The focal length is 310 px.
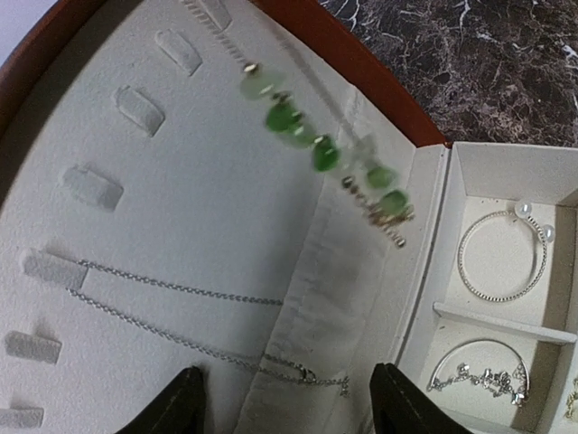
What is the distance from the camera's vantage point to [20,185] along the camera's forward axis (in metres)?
0.06

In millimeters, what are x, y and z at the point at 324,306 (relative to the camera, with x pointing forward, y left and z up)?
(122, -18, -36)

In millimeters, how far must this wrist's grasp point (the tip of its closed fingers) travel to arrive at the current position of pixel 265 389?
20

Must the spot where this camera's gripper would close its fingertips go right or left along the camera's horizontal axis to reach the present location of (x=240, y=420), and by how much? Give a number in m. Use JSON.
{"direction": "left", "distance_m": 0.018}

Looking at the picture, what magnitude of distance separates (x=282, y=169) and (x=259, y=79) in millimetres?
36

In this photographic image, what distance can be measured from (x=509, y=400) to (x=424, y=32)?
0.35 meters

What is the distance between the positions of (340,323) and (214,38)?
0.12m

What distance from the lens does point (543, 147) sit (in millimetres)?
111

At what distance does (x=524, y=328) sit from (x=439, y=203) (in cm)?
7.7

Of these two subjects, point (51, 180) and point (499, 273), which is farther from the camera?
point (499, 273)

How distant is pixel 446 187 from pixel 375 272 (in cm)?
5.9

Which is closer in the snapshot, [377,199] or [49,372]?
[49,372]

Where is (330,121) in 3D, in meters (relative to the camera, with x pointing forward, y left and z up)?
(0.127, -0.021, 0.041)

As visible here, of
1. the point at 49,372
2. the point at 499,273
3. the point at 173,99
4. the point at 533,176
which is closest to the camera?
the point at 49,372

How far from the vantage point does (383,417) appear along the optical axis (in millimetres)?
68

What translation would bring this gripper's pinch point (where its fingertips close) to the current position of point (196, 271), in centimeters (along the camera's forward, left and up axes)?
(0.3, 3.0, 3.7)

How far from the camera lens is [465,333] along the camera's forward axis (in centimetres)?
15.2

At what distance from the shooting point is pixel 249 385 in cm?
10.4

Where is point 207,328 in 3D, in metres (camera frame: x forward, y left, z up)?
(0.097, 0.025, -0.037)

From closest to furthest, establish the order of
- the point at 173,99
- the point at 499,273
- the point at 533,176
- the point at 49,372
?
the point at 49,372, the point at 173,99, the point at 533,176, the point at 499,273

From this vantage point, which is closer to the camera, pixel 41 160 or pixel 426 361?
pixel 41 160

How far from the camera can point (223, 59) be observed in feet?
0.33

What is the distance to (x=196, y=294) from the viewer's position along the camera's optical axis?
3.75 inches

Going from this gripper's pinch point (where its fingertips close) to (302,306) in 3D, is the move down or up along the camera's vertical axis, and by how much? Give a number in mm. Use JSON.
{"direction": "up", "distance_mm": 20}

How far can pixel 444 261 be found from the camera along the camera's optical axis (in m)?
0.15

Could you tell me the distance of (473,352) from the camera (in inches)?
5.66

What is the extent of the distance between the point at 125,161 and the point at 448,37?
33.2cm
